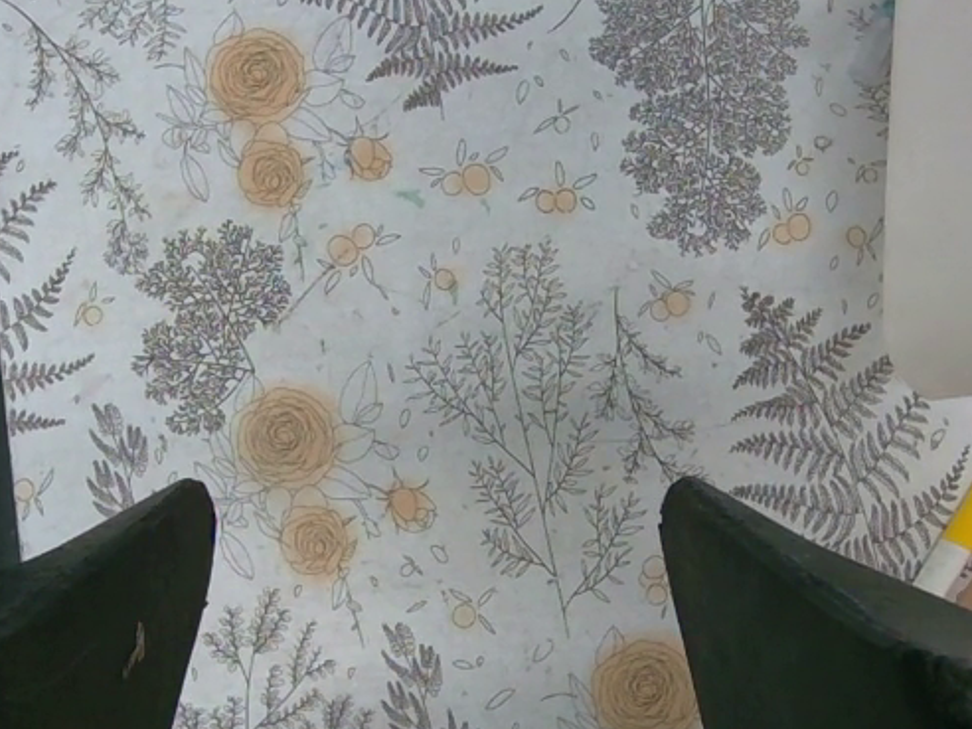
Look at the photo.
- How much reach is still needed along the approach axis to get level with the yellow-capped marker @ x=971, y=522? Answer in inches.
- 3.6 in
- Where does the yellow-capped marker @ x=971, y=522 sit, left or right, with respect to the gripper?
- Right
